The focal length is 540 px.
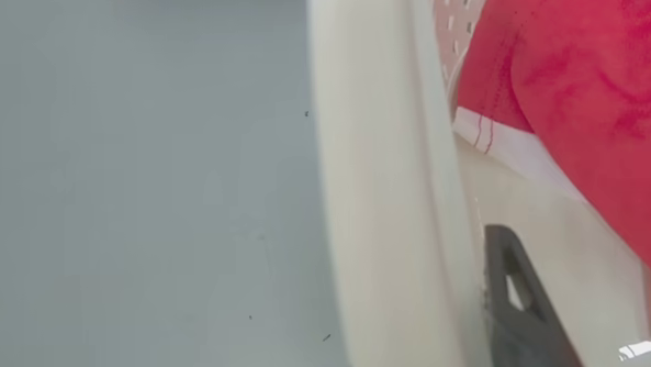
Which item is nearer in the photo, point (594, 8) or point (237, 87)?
point (594, 8)

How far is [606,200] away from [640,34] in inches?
2.47

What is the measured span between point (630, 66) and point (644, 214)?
5.5cm

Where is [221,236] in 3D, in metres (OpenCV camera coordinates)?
(-0.040, 0.022, 0.234)

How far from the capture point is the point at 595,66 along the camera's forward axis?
0.593 feet

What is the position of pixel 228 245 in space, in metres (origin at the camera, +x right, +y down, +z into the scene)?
(-0.037, 0.025, 0.232)

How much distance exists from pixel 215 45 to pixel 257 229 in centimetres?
7.9

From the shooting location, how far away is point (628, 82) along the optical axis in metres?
0.177

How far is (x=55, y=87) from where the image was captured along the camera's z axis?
0.826ft

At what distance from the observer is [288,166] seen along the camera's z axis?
0.229 meters

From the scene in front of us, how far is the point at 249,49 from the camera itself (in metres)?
0.241

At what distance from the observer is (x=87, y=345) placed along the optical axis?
0.765ft

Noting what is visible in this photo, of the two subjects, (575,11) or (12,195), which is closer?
(575,11)

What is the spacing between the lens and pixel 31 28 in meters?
0.256

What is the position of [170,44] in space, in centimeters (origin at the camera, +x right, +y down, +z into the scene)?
(-6.2, -5.7, 24.8)

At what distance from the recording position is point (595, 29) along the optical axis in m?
0.180

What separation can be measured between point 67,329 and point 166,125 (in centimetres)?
8.7

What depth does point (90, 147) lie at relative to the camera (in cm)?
24.7

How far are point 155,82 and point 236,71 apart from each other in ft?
0.109

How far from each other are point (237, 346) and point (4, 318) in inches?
3.48

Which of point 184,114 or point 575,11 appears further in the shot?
point 184,114
